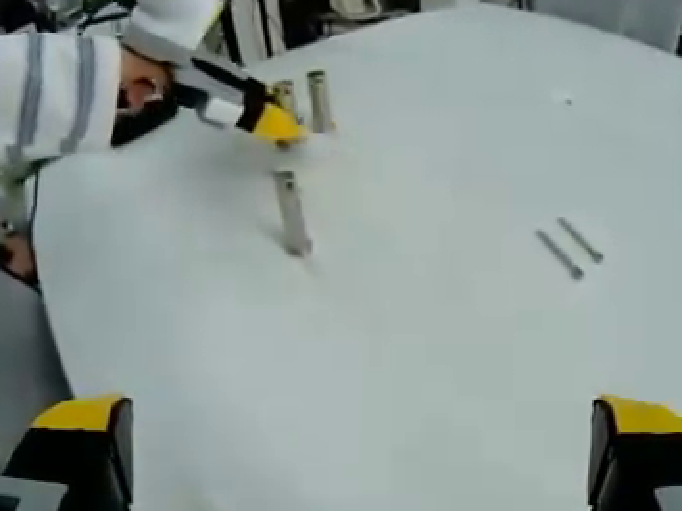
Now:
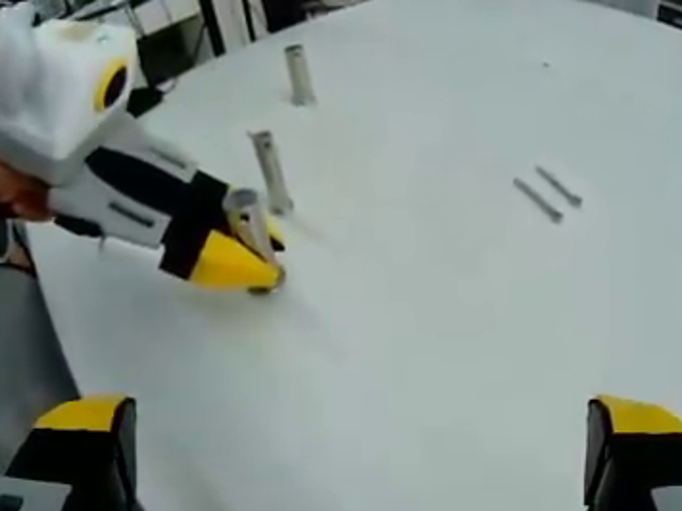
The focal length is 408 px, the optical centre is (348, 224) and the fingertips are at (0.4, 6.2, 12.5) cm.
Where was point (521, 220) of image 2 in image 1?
[541, 274]
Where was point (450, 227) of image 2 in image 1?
[470, 279]
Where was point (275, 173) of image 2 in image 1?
[295, 214]
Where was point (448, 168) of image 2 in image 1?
[469, 213]
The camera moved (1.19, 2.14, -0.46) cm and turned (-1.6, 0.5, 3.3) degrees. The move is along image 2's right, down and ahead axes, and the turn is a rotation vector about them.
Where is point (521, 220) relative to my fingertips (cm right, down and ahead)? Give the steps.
In image 1: (541, 274)
Lens distortion: too large to triangulate
Depth ~ 25.9 cm
Right of the camera ~ 11.7 cm
Down from the camera ~ -0.2 cm
Offset = (right, down, depth) - fingertips = (11.7, -0.2, 25.9) - (0.4, 6.2, 12.5) = (11.3, -6.4, 13.4) cm
Would the fingertips close on that exact spot? no
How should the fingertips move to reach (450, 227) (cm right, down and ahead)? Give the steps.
In image 1: (470, 279)
Lens distortion: small
Corrected for the turn = (470, 279) rotated by (1.6, -0.5, -3.3) degrees = (468, 260)
Parallax in y = 260 - 227 = 33 px
Pixels from centre = 260 - 224 = 36 px
Depth = (focal length * move down - pixels from centre * move ahead) / parallax = (408 * 2.14 - 36 * (-0.46)) / 33 = (873.12 - (-16.56)) / 33 = 889.68 / 33 = 27.0 cm
Right of the camera ~ 6.9 cm
Down from the camera ~ 0.2 cm
Offset = (right, down, depth) - fingertips = (6.9, 0.2, 27.0) - (0.4, 6.2, 12.5) = (6.5, -6.0, 14.5) cm
Would the fingertips close on that exact spot? no
